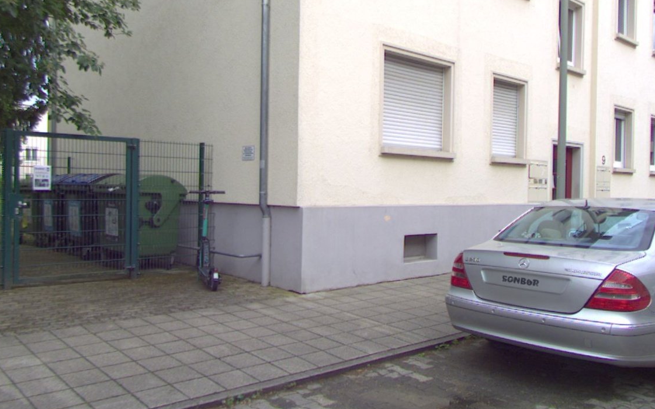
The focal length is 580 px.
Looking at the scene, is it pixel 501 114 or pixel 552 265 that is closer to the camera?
pixel 552 265

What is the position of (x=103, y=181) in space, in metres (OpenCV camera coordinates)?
(-3.55, -0.35, 9.00)

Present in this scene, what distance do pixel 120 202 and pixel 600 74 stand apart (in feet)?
35.5

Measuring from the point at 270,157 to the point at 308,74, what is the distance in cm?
117

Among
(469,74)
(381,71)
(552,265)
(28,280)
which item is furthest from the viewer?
(469,74)

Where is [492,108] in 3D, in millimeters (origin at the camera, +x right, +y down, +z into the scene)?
(2897, -1640, 10389)

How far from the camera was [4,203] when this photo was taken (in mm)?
6804

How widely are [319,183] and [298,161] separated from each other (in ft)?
1.42

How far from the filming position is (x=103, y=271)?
767cm

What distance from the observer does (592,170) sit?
13.5 metres

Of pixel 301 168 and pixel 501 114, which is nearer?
pixel 301 168

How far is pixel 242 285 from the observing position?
7787mm

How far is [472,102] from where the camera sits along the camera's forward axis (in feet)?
32.8

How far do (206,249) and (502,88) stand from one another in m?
6.33

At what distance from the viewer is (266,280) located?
7798 mm

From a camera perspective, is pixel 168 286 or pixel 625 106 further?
pixel 625 106

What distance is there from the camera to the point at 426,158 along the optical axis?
917 centimetres

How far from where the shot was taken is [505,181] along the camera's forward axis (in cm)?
1078

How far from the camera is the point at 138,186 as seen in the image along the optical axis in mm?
8129

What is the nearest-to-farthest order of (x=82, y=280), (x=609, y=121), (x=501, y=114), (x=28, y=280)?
(x=28, y=280) → (x=82, y=280) → (x=501, y=114) → (x=609, y=121)

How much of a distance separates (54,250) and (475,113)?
800 centimetres

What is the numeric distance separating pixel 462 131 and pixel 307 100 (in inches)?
135

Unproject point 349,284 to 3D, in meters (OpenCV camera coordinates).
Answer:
(0.29, 1.04, 7.94)
